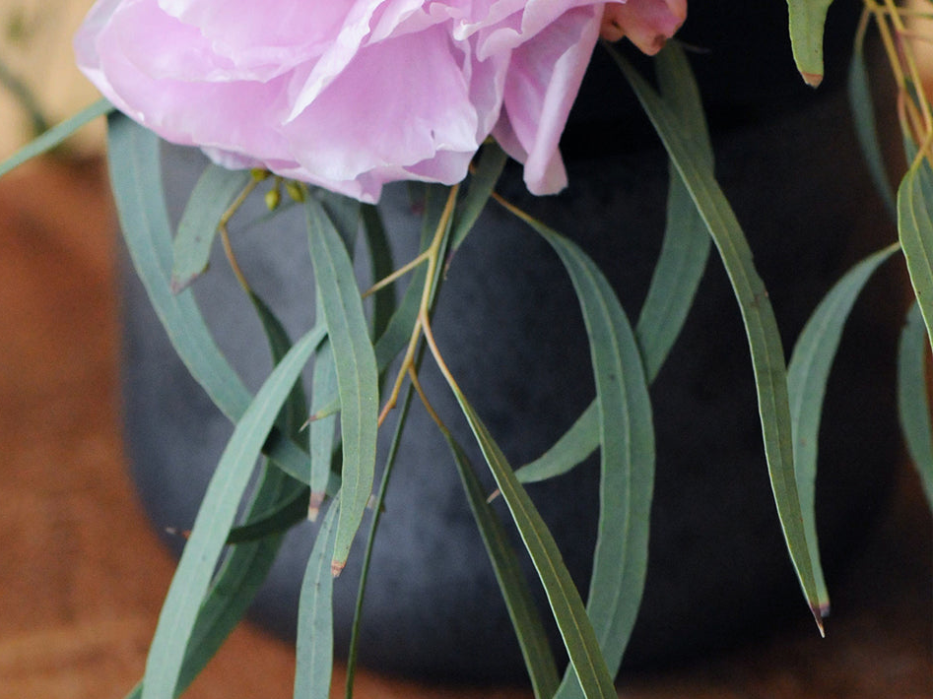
The black ceramic vase seen at 553,367 vs the green leaf seen at 752,324: is the first one farther from the camera? (yes/no)
yes
Not the pixel distance, the real one: how far is the eucalyptus branch seen at 424,309 from the green leaf seen at 752,324? Round it.
Roughly 6cm.
Which is closer to the camera if you compare point 249,13 and point 590,221?
Point 249,13, by the look of it.
Let me know the depth of point 567,217. Round it.
Somewhere near 41cm.
Point 567,217 from the black ceramic vase seen at 553,367, distance? Round it.
roughly 3cm
